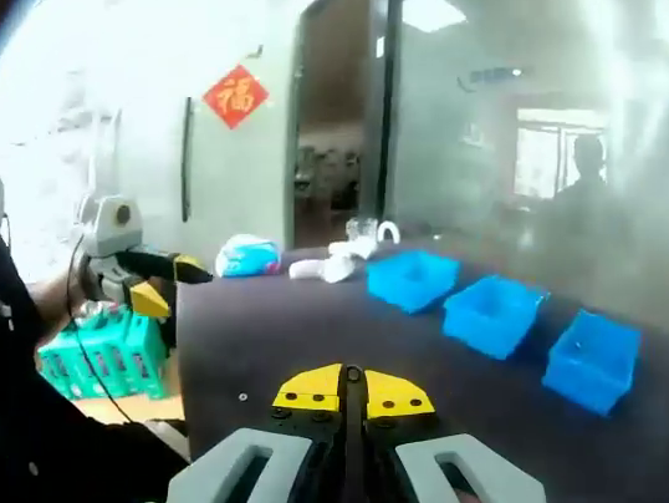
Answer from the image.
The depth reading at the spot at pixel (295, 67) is 149 centimetres.
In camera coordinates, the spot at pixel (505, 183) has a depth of 54 centimetres.
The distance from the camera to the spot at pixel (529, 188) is 48 centimetres.
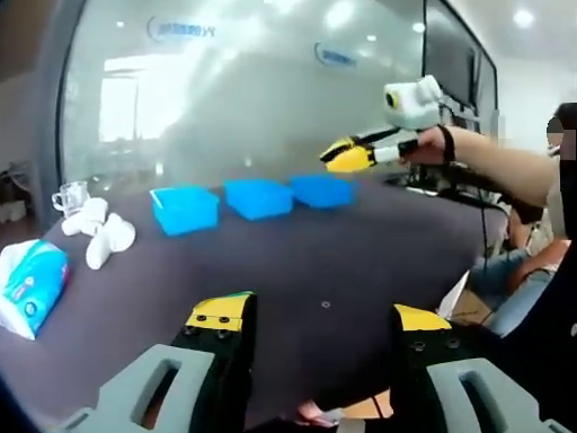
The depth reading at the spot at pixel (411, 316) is 8 centimetres.
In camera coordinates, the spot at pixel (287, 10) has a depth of 66 centimetres.
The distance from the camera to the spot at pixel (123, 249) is 33 centimetres.
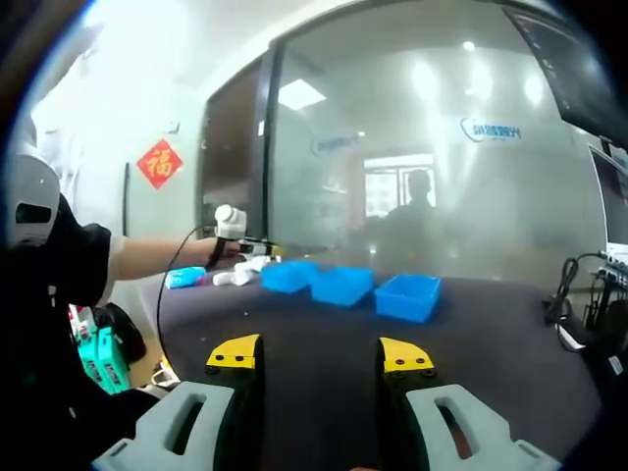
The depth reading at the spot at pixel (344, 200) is 83 centimetres.
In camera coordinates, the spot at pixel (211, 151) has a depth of 148 centimetres.
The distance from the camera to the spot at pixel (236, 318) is 38 centimetres.
